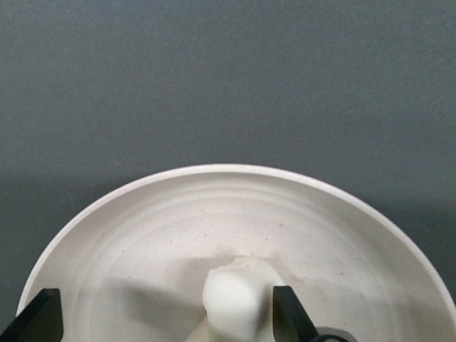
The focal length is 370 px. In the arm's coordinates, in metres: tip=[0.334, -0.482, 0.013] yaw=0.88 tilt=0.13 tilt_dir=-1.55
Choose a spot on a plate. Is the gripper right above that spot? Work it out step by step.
Plate: at (128, 264)
Spot straight below the gripper: (174, 293)
Error right in the image ≈ -0.022 m
Error up in the image ≈ 0.016 m
Image right, in the arm's axes = (cos(yaw), sin(yaw)) = (cos(0.88), sin(0.88)) = (0.637, 0.771)
Image up, in the arm's axes = (-sin(yaw), cos(yaw)) = (-0.771, 0.637)
Move = error right × image right + error up × image up = -0.022 × (0.637, 0.771) + 0.016 × (-0.771, 0.637) = (-0.026, -0.007) m
Goal = tip + move = (0.334, -0.482) + (-0.026, -0.007) = (0.308, -0.489) m
Length of the move = √((-0.026)² + (-0.007)²) = 0.027 m
Lined up (within 0.02 m)? 0.027 ≥ 0.02, so no
